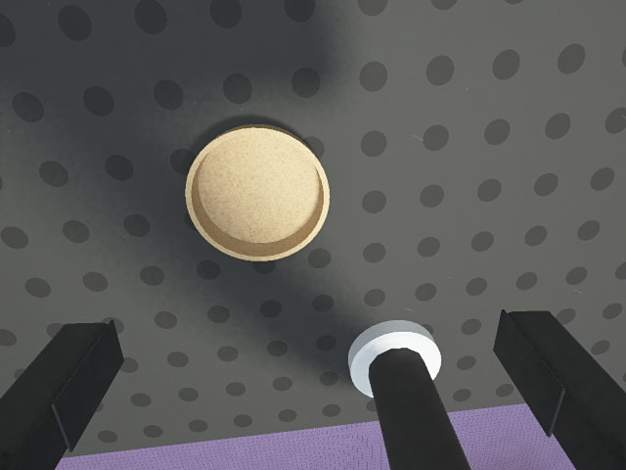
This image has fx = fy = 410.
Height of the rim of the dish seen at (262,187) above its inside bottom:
0.8 in
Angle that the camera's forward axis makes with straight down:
28°
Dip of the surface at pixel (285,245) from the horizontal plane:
85°
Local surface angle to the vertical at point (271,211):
90°
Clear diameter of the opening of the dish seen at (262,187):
3.8 in
